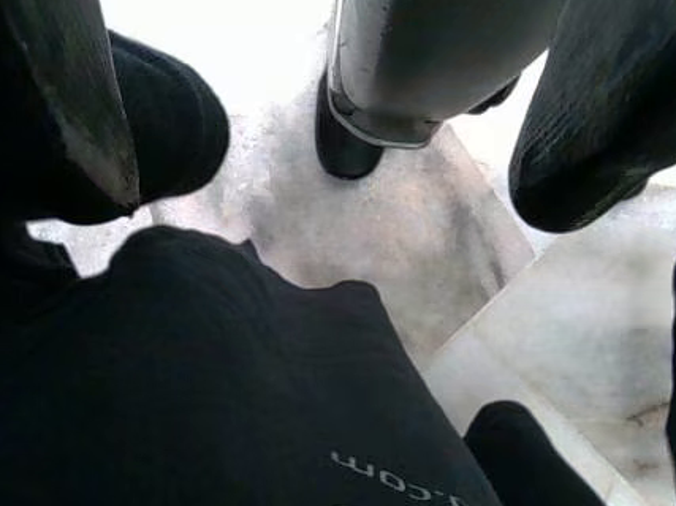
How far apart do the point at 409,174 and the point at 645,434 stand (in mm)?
364

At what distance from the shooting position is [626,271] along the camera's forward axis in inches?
25.68

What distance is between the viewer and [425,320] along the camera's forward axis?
633 millimetres

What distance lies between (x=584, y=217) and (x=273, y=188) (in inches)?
20.90

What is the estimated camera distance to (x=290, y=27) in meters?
0.611

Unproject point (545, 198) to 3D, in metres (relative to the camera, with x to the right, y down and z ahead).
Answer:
(0.031, -0.008, 0.096)

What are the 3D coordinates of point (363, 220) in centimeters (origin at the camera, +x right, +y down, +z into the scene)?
(2.4, -3.2, 62.3)

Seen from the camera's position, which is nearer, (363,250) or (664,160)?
(664,160)

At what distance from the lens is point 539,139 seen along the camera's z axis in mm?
97

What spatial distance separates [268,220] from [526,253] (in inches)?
10.25

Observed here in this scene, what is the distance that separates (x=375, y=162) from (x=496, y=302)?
0.186 m

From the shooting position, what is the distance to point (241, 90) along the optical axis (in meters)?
0.608

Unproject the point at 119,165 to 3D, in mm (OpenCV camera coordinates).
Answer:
(-35, -14, 101)

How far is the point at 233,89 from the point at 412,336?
0.977 ft

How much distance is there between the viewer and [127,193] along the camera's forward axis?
0.113 meters

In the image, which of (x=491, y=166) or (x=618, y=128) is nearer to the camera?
(x=618, y=128)

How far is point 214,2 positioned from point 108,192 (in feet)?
1.843

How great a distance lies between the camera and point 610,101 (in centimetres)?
7.4

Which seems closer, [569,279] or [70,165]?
[70,165]

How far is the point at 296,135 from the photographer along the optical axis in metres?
0.615

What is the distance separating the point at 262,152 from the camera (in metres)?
0.612
